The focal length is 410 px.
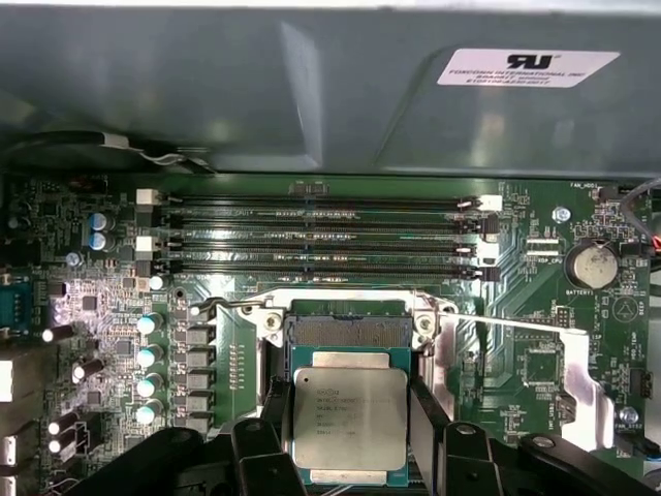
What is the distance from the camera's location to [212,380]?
19.3cm

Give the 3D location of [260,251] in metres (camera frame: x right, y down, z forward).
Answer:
(-0.032, -0.002, 0.192)

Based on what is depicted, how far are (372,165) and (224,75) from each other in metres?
0.095

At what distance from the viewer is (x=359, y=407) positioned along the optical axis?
0.151 metres

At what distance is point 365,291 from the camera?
19.2 centimetres

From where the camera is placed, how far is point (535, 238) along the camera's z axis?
0.631ft

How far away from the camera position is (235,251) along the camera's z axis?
7.54 inches

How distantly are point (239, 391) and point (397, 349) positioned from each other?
0.083 m

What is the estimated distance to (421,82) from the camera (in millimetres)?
89

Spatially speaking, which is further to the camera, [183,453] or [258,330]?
[258,330]

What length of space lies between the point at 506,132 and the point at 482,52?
0.057 m

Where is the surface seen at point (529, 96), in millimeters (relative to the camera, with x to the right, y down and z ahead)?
(47, -38, 96)

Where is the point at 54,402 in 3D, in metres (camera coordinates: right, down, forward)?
(-0.131, 0.070, 0.194)

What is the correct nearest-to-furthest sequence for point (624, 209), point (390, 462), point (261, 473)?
point (261, 473) → point (390, 462) → point (624, 209)

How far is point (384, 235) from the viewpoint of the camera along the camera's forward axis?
19.1 cm

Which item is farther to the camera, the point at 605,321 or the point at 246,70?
the point at 605,321

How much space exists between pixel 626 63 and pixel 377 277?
0.419 ft

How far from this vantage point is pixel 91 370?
187 millimetres

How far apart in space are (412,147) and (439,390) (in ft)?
0.354

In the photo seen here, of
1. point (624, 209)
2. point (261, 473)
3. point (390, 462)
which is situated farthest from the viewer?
point (624, 209)

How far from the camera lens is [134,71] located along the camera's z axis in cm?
9.4

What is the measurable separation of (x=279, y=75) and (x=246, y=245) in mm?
109

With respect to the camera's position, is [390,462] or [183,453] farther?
[390,462]
